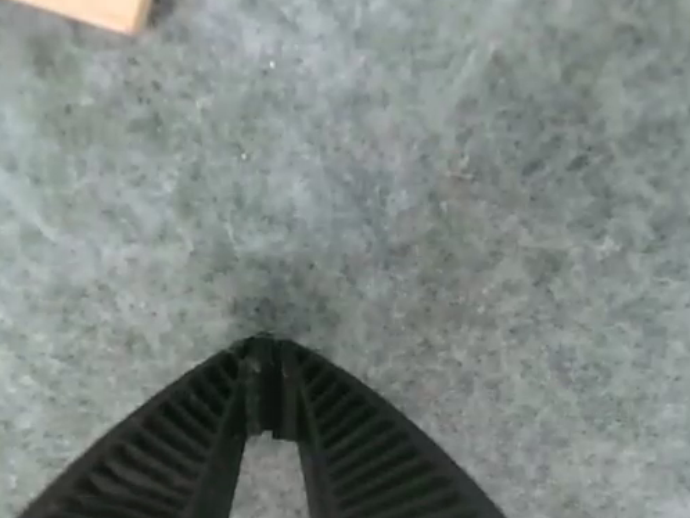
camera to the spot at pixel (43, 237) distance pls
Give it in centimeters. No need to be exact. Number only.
11
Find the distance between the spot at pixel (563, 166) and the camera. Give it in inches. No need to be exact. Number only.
4
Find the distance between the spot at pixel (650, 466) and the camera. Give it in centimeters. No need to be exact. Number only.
13
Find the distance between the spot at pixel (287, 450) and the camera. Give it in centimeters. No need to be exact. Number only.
12
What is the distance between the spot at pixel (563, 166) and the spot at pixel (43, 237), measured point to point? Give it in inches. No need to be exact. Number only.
4
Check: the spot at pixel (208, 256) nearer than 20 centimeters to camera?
yep
